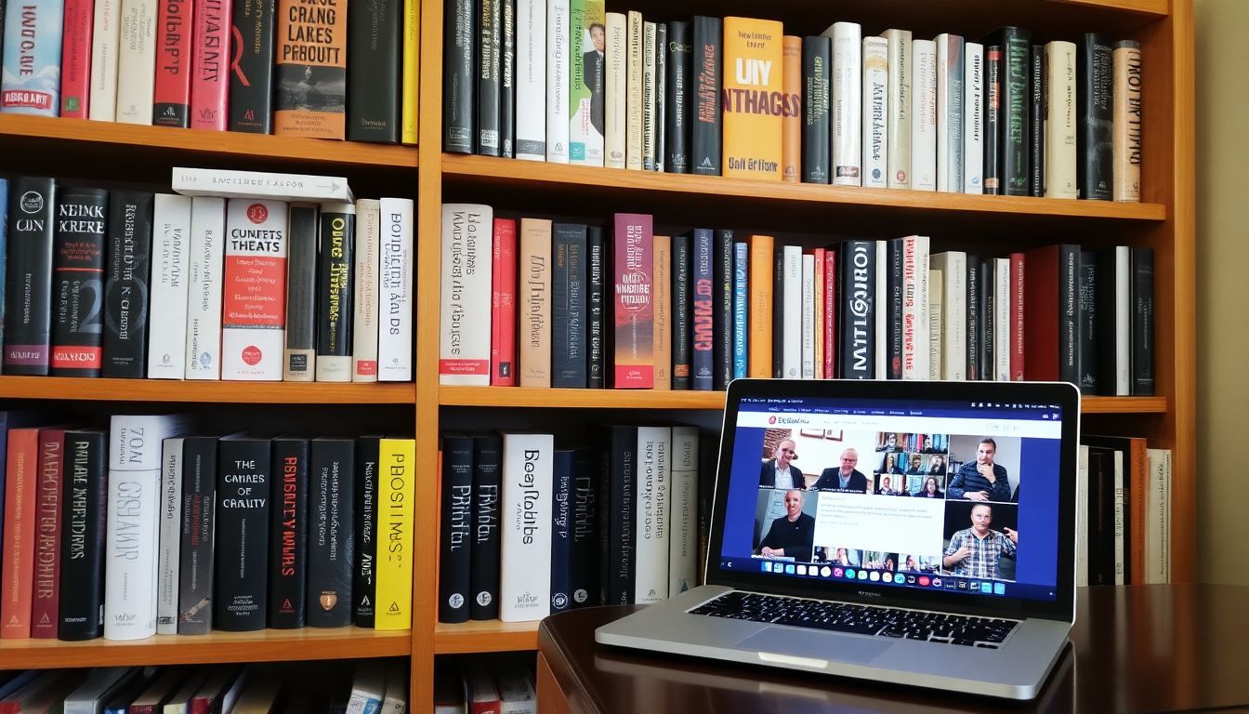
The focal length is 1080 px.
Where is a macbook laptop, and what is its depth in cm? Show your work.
Pixel: (885, 536)
Endpoints: (596, 634), (1071, 503)
Size in the image = √((1071 - 596)² + (634 - 503)²) = 493 px
Physical size ≈ 43.9 cm
Distance from the camera = focal length · physical size / size in the image = 1080 · 43.9 / 493 = 96.2 cm
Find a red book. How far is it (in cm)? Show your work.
Pixel: (47, 535)
Endpoints: (43, 638), (53, 428)
Size in the image = √((53 - 43)² + (638 - 428)²) = 210 px
Physical size ≈ 21.3 cm
Distance from the camera = focal length · physical size / size in the image = 1080 · 21.3 / 210 = 109.5 cm
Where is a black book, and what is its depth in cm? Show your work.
Pixel: (84, 534)
Endpoints: (79, 639), (86, 429)
Size in the image = √((86 - 79)² + (639 - 429)²) = 210 px
Physical size ≈ 21.3 cm
Distance from the camera = focal length · physical size / size in the image = 1080 · 21.3 / 210 = 109.5 cm
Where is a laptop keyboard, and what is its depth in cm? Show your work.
Pixel: (860, 618)
Endpoints: (690, 611), (1009, 633)
Size in the image = √((1009 - 690)² + (633 - 611)²) = 320 px
Physical size ≈ 26.5 cm
Distance from the camera = focal length · physical size / size in the image = 1080 · 26.5 / 320 = 89.4 cm
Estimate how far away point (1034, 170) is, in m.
1.333
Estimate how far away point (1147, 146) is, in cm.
135.5
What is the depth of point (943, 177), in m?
1.302
